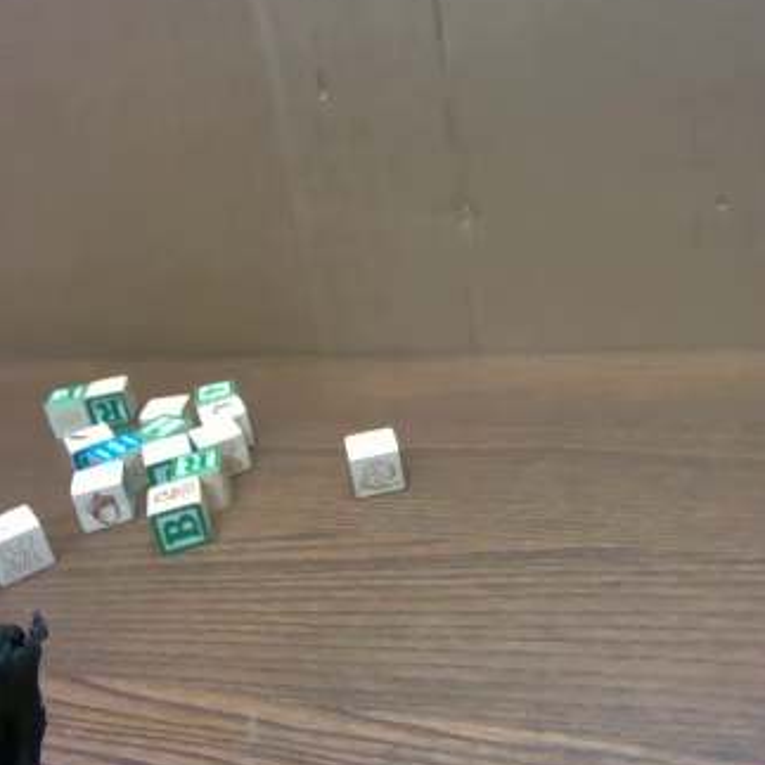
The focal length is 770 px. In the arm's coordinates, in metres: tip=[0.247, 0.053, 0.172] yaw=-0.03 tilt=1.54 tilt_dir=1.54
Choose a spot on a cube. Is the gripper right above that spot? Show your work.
Cube: pixel (10, 534)
Where the gripper would land: below the image
Offset right in the image ~ -0.269 m
Offset up in the image ~ 0.280 m
Image right, in the arm's axes = (cos(yaw), sin(yaw)) = (cos(-0.03), sin(-0.03)) = (1.000, -0.030)
Image up, in the arm's axes = (-sin(yaw), cos(yaw)) = (0.030, 1.000)
Move = offset right * image right + offset up * image up = -0.269 * (1.000, -0.030) + 0.280 * (0.030, 1.000) = (-0.261, 0.288) m
New position = tip + move = (0.247, 0.053) + (-0.261, 0.288) = (-0.014, 0.341) m
Length of the move = sqrt((-0.261)**2 + 0.288**2) = 0.389 m
Lined up (within 0.02 m)? 0.389 >= 0.02, so no
